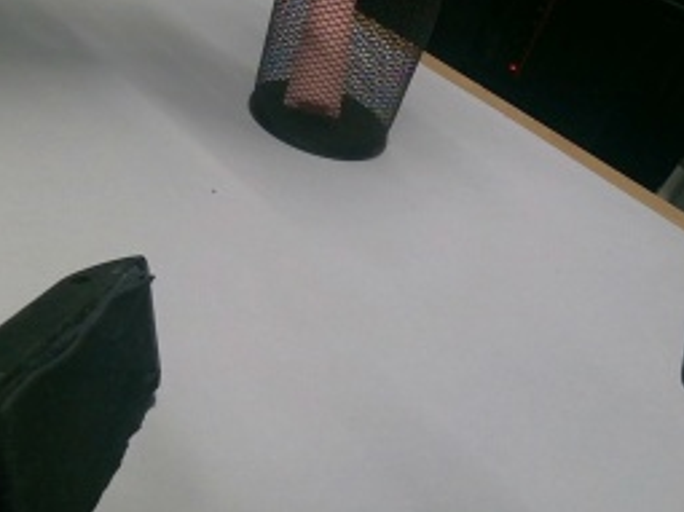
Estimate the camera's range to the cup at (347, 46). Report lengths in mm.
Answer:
280
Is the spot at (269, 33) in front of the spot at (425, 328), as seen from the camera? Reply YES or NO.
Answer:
NO
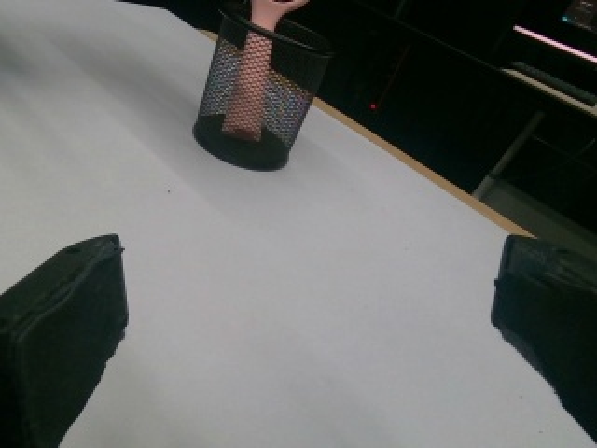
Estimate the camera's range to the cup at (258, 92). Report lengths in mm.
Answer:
282
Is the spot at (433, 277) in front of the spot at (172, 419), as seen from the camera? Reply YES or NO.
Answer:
NO
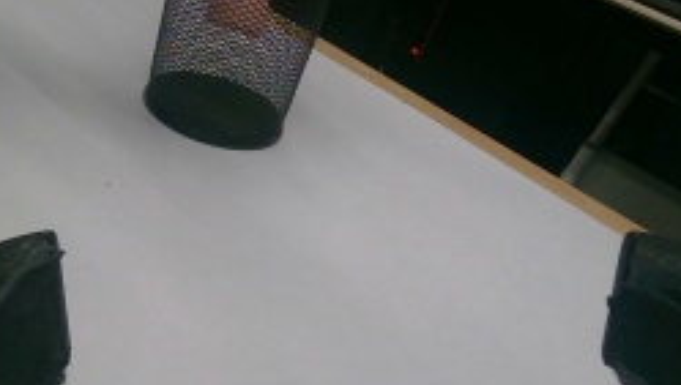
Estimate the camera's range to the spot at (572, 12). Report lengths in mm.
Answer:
1119
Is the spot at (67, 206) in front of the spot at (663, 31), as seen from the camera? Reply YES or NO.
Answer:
YES
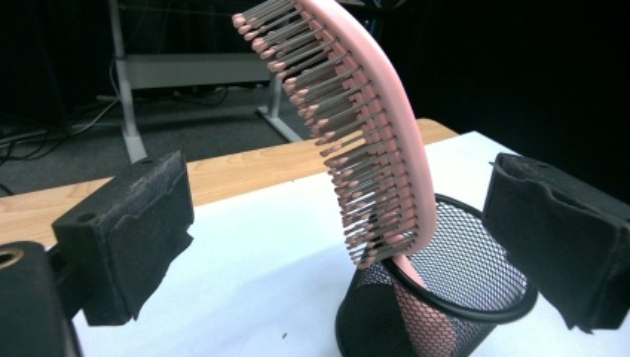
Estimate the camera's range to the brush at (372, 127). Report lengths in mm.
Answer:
102
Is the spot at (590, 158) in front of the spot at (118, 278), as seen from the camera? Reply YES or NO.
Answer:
NO
